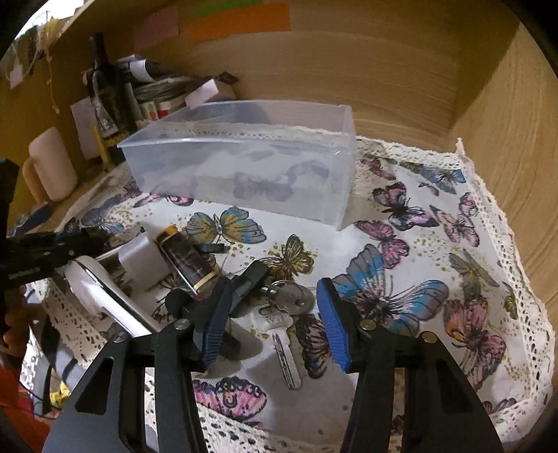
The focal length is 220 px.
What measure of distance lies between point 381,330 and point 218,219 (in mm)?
167

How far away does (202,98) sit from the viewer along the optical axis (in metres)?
0.32

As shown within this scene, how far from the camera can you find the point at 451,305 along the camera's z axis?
0.346 ft

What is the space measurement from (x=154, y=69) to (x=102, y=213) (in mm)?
298

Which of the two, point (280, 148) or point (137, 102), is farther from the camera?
point (137, 102)

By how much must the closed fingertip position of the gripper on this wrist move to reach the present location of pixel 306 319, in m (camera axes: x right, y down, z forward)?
(0.020, 0.021, 0.002)

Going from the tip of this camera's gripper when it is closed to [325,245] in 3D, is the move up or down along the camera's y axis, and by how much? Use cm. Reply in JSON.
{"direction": "up", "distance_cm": 2.5}

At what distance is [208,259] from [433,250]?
0.20 m

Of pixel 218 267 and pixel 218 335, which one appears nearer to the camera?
pixel 218 335

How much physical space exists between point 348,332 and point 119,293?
0.454 ft

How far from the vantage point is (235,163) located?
0.570ft

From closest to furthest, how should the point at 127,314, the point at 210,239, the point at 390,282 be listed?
the point at 127,314 → the point at 390,282 → the point at 210,239

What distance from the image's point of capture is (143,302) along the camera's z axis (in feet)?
0.46

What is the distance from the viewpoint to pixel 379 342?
0.06 metres

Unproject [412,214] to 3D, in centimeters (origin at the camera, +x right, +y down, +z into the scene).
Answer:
(14.9, -1.9, 19.6)

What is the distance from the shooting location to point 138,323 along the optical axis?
0.10 metres

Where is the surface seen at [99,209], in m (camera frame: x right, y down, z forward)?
(-0.240, -0.031, 0.226)

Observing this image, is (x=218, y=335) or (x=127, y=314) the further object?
(x=127, y=314)

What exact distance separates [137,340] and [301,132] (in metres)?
0.34

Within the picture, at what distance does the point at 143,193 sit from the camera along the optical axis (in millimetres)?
241

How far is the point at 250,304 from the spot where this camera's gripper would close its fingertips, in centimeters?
2.4

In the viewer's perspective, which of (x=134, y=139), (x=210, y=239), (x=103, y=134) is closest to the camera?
(x=210, y=239)

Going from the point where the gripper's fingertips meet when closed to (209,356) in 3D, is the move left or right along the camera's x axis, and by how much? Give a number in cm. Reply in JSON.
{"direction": "left", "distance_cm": 2.3}

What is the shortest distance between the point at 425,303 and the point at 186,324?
0.14 m

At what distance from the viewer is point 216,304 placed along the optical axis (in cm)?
8.5

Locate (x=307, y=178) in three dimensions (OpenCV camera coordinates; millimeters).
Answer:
(26, -41, 164)

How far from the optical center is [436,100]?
252mm
